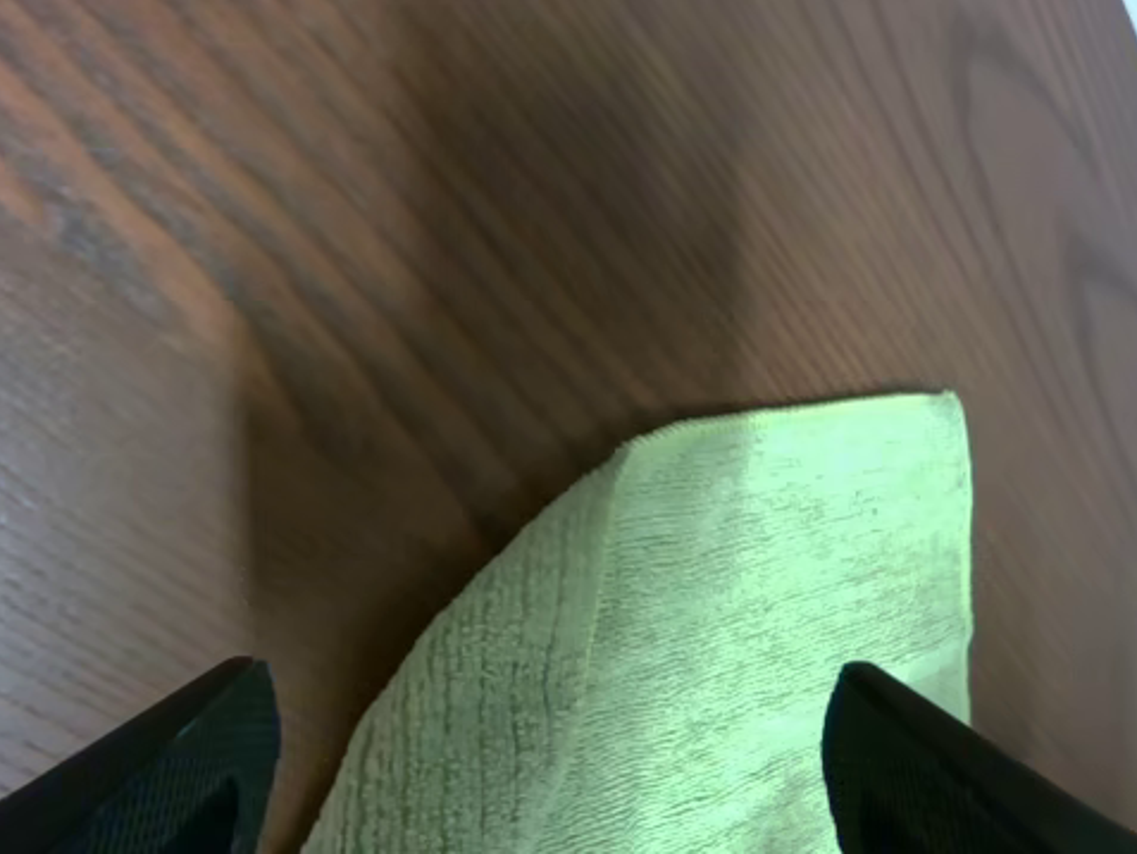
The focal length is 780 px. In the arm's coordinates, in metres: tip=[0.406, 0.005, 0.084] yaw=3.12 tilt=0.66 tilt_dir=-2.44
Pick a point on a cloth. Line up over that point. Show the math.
Cloth: at (594, 719)
Where the gripper would land: (331, 557)
Gap right in the image ≈ 0.072 m
Gap up in the image ≈ -0.051 m
Image right, in the arm's axes = (cos(yaw), sin(yaw)) = (cos(3.12), sin(3.12)) = (-1.000, 0.022)
Image up, in the arm's axes = (-sin(yaw), cos(yaw)) = (-0.022, -1.000)
Move = gap right × image right + gap up × image up = 0.072 × (-1.000, 0.022) + (-0.051) × (-0.022, -1.000) = (-0.071, 0.053) m
New position = tip + move = (0.406, 0.005) + (-0.071, 0.053) = (0.335, 0.058) m
Length of the move = √((-0.071)² + 0.053²) = 0.089 m
Lined up before moving (within 0.02 m)? 0.089 ≥ 0.02, so no
